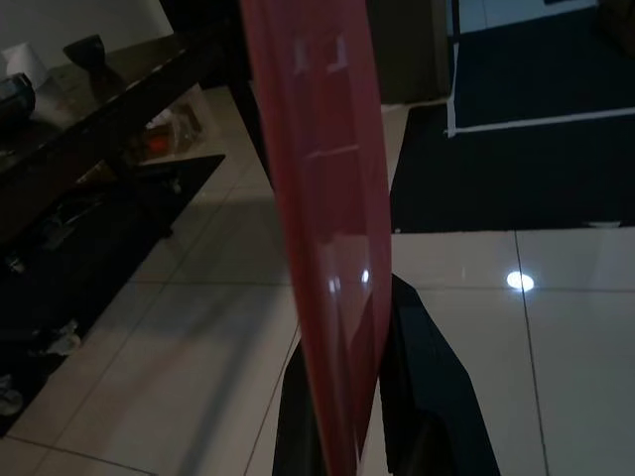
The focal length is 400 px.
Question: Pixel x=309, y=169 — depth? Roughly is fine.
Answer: Around 6cm.

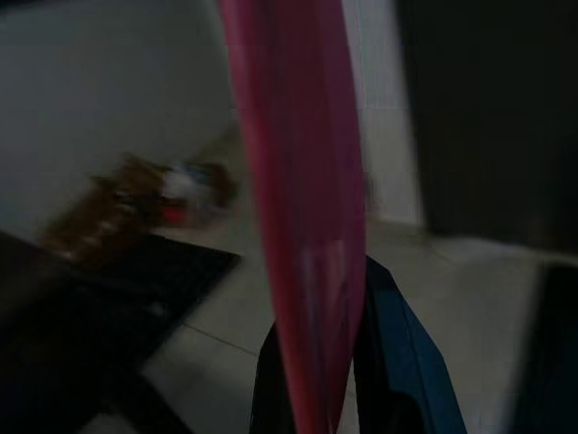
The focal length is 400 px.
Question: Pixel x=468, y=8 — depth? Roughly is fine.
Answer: Around 82cm.

